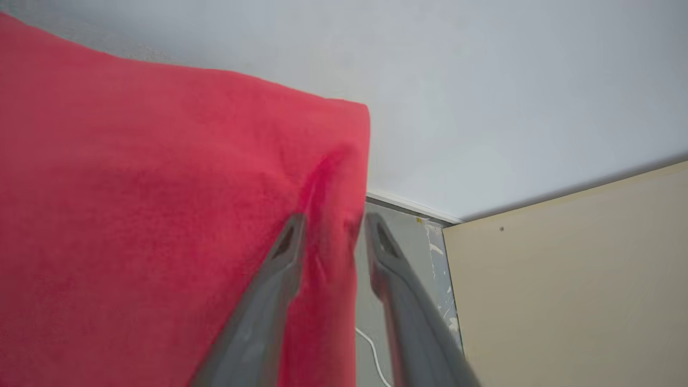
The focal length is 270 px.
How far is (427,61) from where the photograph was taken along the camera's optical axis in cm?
36.0

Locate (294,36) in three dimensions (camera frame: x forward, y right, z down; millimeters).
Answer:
(322, -62, -216)

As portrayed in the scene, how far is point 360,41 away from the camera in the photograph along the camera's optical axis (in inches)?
13.02

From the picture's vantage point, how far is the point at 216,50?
32.9 centimetres

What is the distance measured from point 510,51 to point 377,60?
0.181 m

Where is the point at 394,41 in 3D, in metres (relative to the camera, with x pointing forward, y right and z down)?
(0.333, 0.062, -0.217)

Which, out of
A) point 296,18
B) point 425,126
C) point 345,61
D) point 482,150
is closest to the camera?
point 296,18

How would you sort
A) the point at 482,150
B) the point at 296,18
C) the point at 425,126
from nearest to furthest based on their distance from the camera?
the point at 296,18 → the point at 425,126 → the point at 482,150

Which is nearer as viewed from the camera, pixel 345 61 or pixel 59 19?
pixel 59 19

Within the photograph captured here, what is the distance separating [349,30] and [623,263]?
760 millimetres

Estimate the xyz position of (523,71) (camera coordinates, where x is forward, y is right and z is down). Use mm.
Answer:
(379, 259, -207)

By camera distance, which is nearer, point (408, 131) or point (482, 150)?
point (408, 131)

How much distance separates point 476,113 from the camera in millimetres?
452

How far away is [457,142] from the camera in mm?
519

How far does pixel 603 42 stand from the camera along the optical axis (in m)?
0.337

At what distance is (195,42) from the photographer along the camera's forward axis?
0.319 metres

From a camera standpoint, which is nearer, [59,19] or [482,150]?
[59,19]

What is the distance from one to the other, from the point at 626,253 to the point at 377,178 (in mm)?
593

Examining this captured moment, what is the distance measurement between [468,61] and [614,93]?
11.04 inches

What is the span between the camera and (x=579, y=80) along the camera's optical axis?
15.59 inches

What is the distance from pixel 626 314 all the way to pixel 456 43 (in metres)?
0.691

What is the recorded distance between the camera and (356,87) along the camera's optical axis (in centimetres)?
39.2

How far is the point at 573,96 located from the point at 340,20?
403mm
